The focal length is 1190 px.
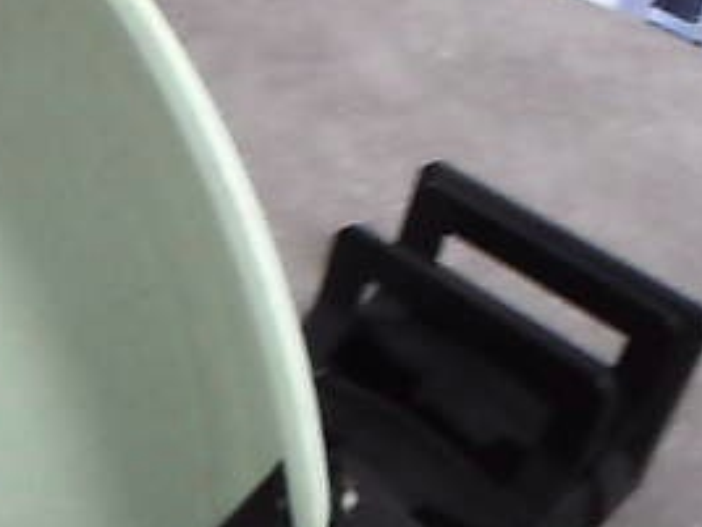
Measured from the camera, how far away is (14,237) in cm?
15.5

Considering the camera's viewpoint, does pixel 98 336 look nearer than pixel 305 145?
Yes

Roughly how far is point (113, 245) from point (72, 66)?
22 mm

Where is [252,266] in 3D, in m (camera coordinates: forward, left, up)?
(0.112, 0.009, 0.000)

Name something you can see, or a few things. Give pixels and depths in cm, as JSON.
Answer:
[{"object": "plate rack", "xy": [504, 378], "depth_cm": 39.7}]

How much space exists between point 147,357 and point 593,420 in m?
0.244

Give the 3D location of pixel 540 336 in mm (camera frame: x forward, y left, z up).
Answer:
(376, -60, -23)

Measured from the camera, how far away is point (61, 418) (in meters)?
0.158

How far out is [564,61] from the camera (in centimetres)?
76.6

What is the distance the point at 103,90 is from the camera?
0.137m

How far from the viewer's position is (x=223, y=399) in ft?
0.464

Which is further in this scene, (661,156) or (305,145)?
(661,156)

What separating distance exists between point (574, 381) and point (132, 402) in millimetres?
240

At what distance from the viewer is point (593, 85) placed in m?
0.743

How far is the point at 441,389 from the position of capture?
0.422 metres

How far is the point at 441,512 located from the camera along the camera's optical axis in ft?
1.260

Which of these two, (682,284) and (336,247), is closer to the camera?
(336,247)

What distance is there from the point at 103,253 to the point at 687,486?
1.158 feet
